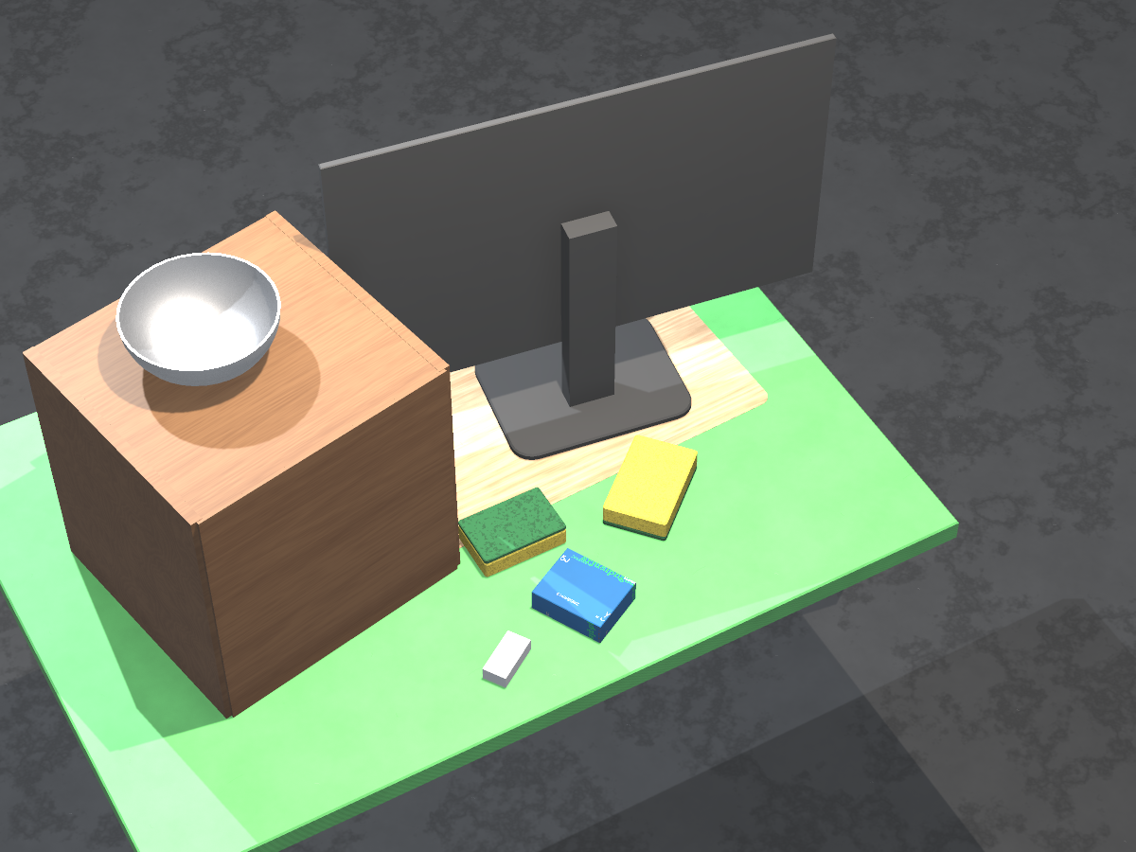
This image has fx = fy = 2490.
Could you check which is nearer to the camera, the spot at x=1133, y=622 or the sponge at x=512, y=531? The sponge at x=512, y=531
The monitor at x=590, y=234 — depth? 2.66 meters
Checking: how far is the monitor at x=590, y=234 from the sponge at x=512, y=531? 0.33 meters
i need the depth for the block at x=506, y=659 2.61 meters
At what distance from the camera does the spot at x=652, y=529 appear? 2.73 meters
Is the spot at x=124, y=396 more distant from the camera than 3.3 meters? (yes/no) No
